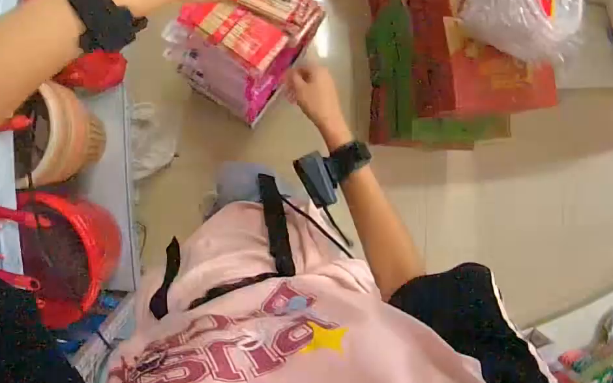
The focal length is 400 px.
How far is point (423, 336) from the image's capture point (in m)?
0.275

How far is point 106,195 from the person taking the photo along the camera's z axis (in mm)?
1083

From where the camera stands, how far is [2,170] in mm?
474

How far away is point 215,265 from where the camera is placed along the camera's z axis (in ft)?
1.524

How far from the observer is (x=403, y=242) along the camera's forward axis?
457mm

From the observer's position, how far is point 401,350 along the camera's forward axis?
261 millimetres

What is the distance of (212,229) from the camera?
1.938 ft

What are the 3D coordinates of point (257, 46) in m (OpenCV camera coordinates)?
(-0.102, -0.325, 0.855)

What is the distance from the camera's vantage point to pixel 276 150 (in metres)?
1.270

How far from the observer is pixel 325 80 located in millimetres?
528
